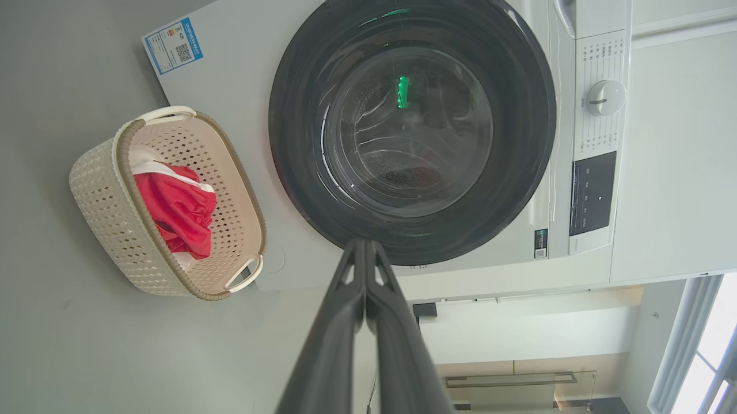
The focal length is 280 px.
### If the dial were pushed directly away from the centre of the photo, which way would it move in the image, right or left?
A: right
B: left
A

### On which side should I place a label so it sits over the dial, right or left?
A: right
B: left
A

